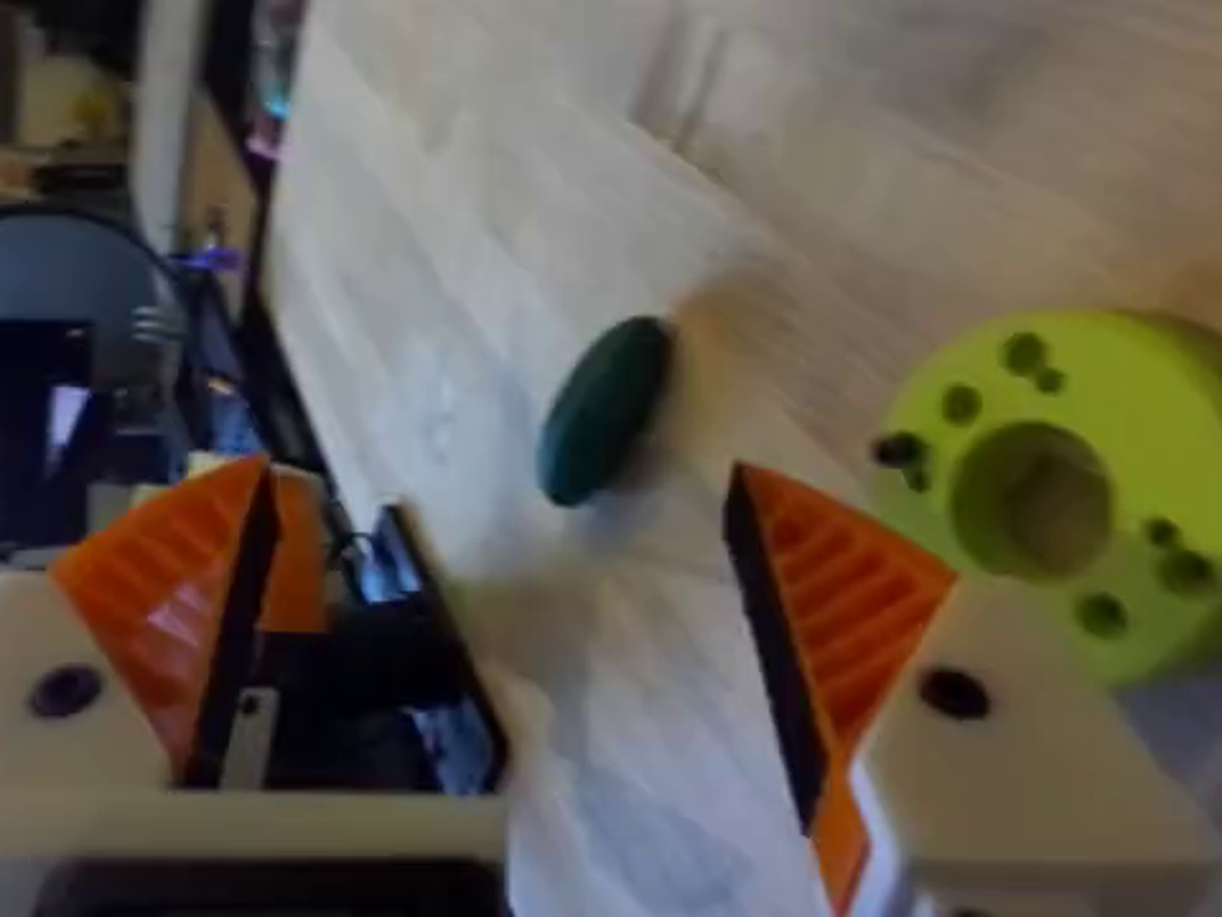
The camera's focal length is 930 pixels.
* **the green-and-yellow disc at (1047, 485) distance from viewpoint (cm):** 22.0
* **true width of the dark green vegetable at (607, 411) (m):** 0.037
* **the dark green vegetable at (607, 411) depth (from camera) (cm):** 35.4
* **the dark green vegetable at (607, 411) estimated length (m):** 0.087
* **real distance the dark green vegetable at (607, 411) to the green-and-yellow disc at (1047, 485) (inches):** 6.3
